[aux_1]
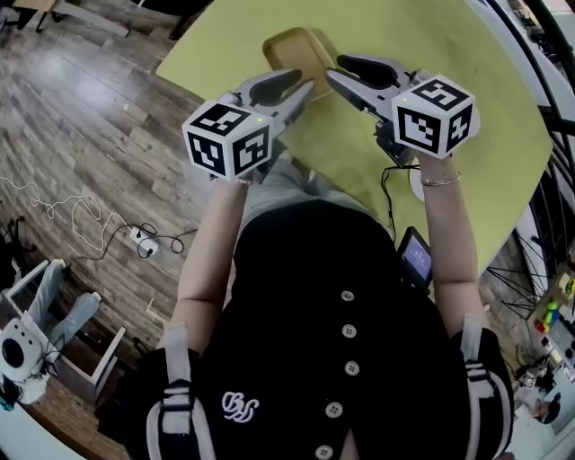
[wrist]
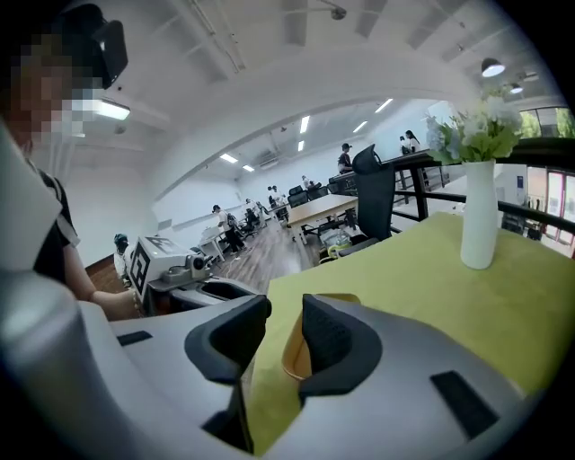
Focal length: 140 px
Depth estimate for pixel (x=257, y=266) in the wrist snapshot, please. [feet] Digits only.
8.3

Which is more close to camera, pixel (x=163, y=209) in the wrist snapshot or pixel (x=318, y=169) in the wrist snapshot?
pixel (x=163, y=209) in the wrist snapshot

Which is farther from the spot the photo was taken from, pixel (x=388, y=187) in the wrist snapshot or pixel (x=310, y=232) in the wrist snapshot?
pixel (x=310, y=232) in the wrist snapshot

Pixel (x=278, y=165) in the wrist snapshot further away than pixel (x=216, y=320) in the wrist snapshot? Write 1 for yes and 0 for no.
1

